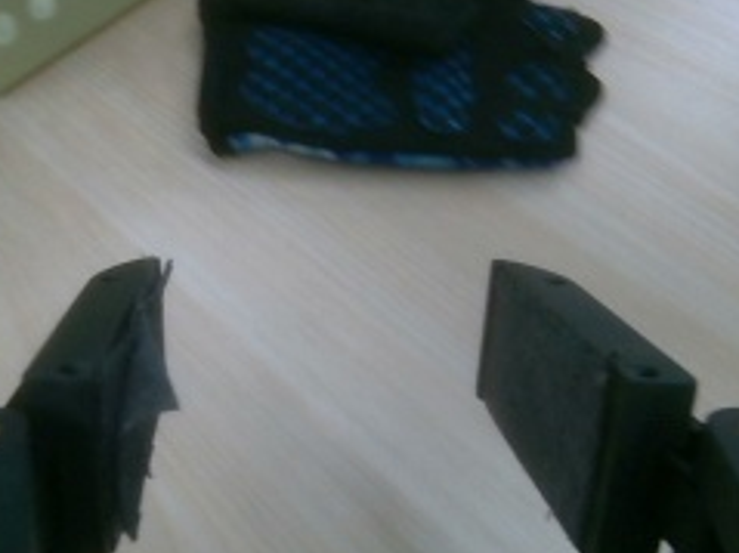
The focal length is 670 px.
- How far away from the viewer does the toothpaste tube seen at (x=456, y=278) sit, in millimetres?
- Not found
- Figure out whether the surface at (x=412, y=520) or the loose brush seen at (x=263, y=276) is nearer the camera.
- Not in the image
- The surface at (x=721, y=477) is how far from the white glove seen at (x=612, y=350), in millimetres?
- Can't see any white glove
